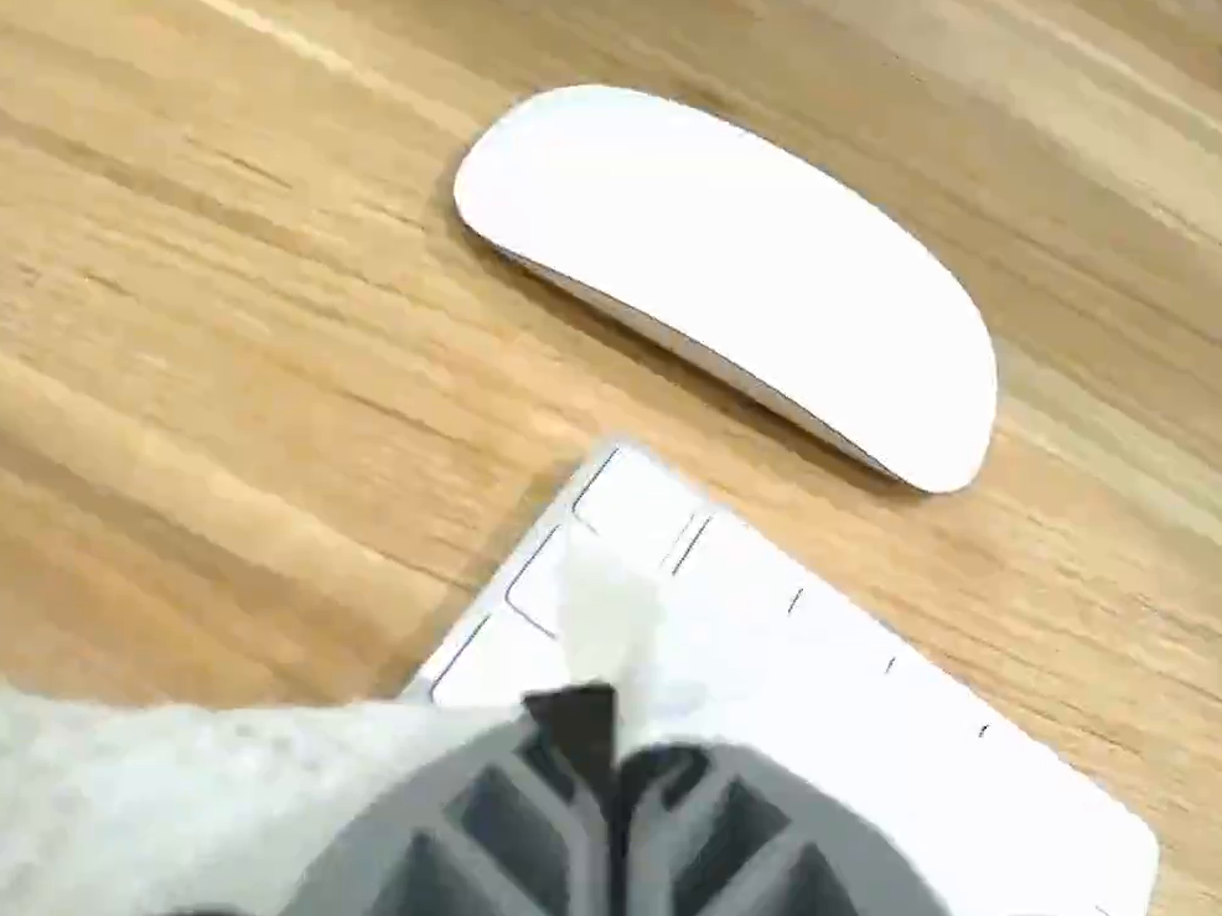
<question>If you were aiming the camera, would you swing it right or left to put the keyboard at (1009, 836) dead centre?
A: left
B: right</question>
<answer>B</answer>
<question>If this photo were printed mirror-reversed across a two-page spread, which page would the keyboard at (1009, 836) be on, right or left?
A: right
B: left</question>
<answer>B</answer>
